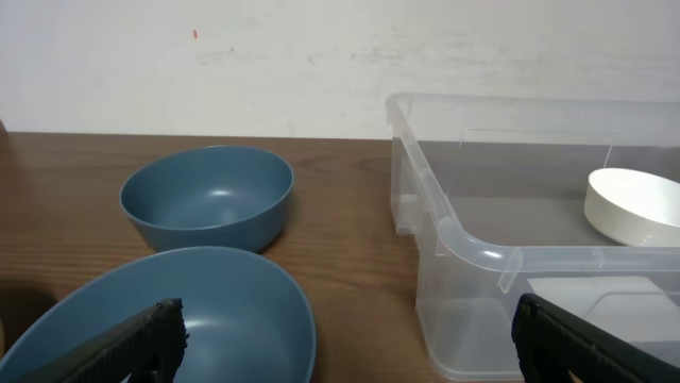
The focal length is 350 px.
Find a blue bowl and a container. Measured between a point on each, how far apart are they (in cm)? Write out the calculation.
Blue bowl: pixel (204, 198), depth ≈ 40.6 cm
Container: pixel (496, 157), depth ≈ 42.0 cm
Offset in the image plane ≈ 35.4 cm
Depth offset = 42.0 - 40.6 = 1.4 cm
Total distance = √(offset in the image plane² + depth offset²) = √(35.4² + 1.4²) = 35.4 cm
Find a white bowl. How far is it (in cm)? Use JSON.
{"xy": [631, 196], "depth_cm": 39.7}
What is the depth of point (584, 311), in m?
0.19
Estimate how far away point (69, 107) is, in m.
0.57
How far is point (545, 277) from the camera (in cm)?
17.1
